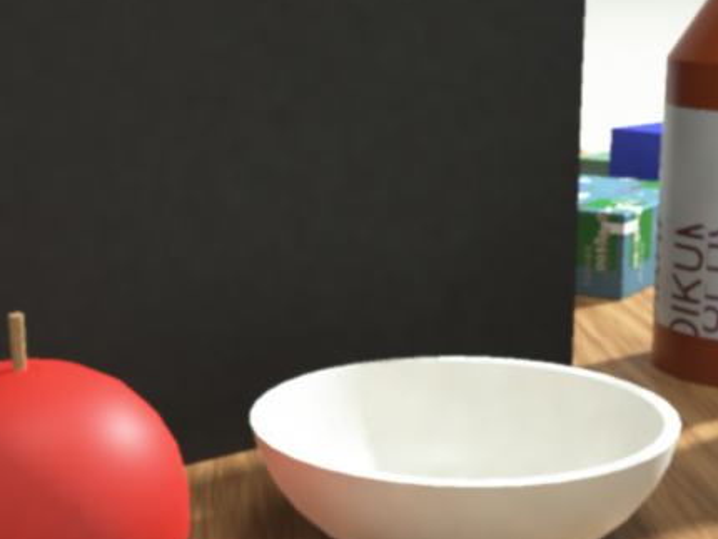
**Which is the more distant of the spot at (466, 192) and the bowl at pixel (465, 443)?**
The spot at (466, 192).

**Which is the more distant of the spot at (24, 476) and the spot at (690, 164)?**
The spot at (690, 164).

**Which is the more distant of the spot at (586, 194) and the spot at (197, 331)?**
The spot at (586, 194).

**Which is the more distant of the spot at (117, 384) and the spot at (642, 529)?**
The spot at (642, 529).

